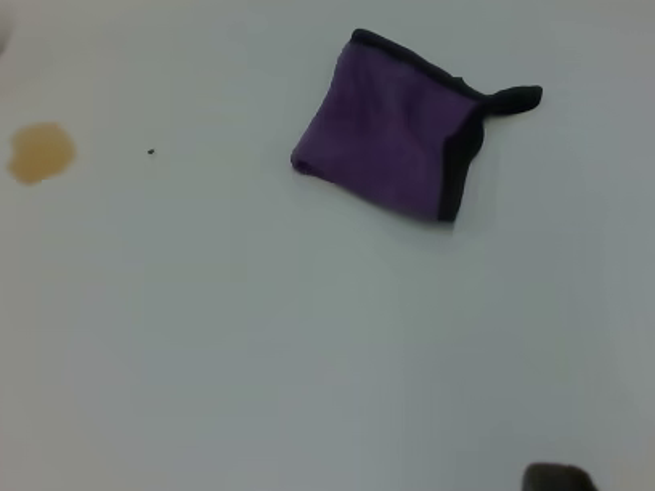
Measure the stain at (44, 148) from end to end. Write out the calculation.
Real size ≈ 4.0 cm
Edge pixels: (8, 163), (71, 138)
Apparent size = √((71 − 8)² + (163 − 138)²) = 68 px
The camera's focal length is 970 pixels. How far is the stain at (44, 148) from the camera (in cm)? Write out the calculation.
Depth = focal length × real size / apparent size = 970 × 4.0 / 68 = 57.1 cm
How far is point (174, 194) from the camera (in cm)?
58.2
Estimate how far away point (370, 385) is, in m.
0.522
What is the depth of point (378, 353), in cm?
53.1
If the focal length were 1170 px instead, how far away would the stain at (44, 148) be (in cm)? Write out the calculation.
Depth = focal length × real size / apparent size = 1170 × 4.0 / 68 = 68.8 cm
